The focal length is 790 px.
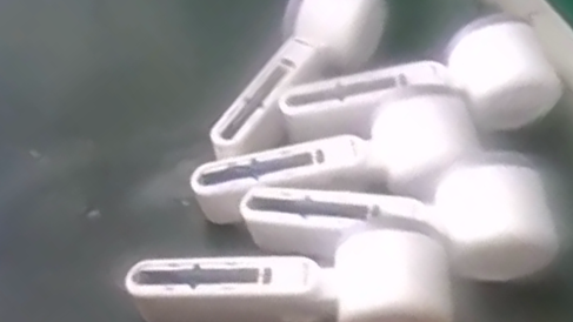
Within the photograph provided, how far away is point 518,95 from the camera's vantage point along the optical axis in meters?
0.47

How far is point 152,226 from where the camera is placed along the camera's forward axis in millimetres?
496

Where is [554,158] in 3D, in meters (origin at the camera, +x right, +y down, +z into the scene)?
(0.154, -0.002, 0.459)

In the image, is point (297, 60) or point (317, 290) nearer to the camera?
point (317, 290)

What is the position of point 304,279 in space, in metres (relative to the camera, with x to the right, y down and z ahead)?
(0.009, 0.060, 0.410)

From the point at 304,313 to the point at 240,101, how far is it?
0.453 feet

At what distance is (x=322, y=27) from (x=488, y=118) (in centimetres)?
12.3

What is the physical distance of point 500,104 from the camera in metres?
0.47

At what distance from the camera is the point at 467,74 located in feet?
1.56

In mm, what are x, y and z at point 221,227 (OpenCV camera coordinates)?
(-40, 40, 487)

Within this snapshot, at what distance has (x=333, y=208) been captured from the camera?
0.44 m

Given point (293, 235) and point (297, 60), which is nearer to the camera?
point (293, 235)

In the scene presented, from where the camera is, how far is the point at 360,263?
41.2cm

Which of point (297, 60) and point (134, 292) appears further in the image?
point (297, 60)

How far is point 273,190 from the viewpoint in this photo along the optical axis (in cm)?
44.7

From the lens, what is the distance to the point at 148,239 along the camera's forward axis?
49.7cm

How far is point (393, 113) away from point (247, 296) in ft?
0.45

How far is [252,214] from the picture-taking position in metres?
0.45

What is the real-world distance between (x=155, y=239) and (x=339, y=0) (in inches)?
7.64

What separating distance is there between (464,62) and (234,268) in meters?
0.19
